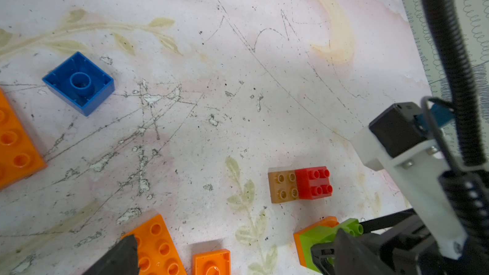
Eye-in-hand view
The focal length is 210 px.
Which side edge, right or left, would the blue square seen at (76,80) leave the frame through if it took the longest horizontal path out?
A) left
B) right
B
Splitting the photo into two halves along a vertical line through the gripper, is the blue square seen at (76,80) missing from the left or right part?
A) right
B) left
A
